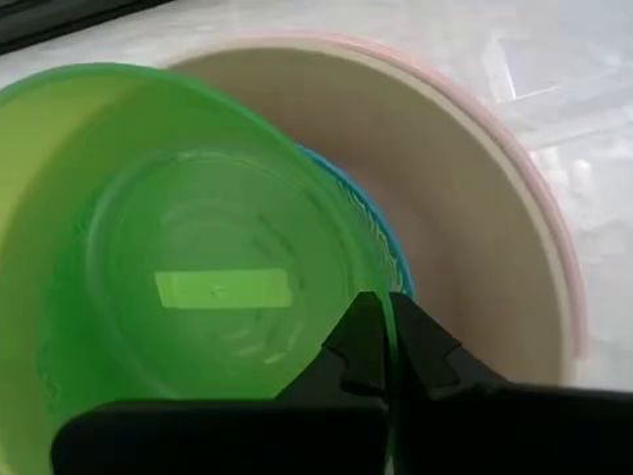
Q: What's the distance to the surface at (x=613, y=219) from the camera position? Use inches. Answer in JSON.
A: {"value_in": 7}
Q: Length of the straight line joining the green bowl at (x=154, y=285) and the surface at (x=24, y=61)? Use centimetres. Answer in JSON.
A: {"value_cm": 23}
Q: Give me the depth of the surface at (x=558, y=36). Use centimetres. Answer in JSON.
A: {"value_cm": 18}
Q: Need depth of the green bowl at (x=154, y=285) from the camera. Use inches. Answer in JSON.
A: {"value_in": 6}
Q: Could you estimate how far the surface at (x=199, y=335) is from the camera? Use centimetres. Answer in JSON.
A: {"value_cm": 14}
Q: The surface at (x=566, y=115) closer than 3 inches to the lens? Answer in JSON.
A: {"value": false}
